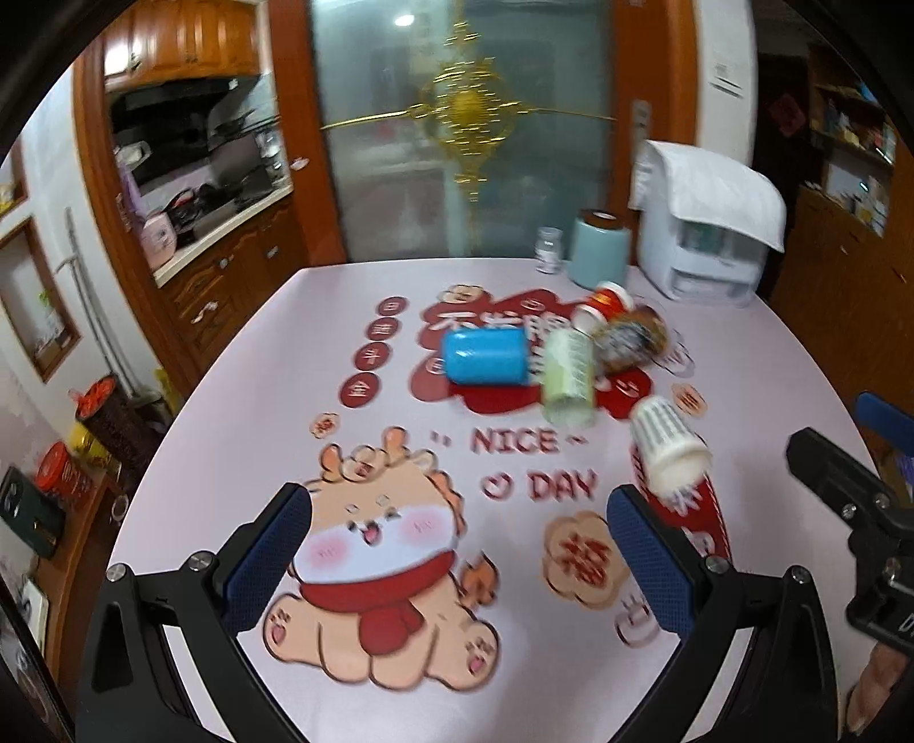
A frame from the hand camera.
**Question:** When a scanner sweeps this picture from top to bottom, does it reach the blue plastic cup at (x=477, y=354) later than the small white bottle at (x=550, y=236)?
**Answer:** yes

**Question:** Sorting the small white bottle at (x=550, y=236) and the blue plastic cup by pixel row counted from the top, smallest first, which ends up first in the list: the blue plastic cup or the small white bottle at (x=550, y=236)?
**Answer:** the small white bottle

